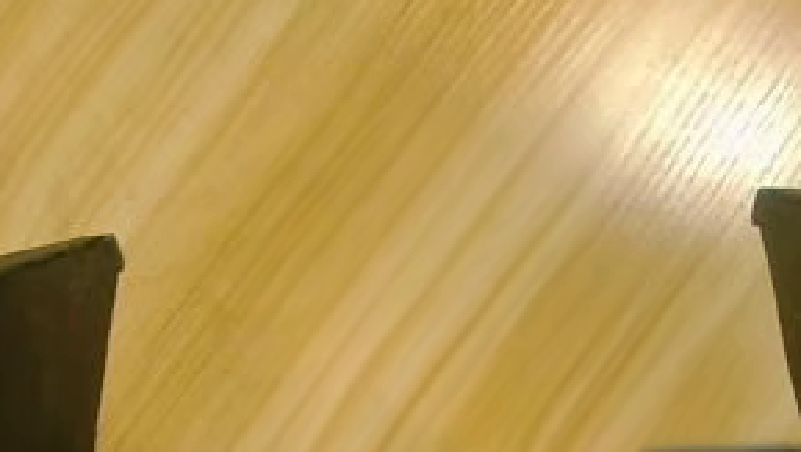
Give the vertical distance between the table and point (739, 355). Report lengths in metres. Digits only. 0.000
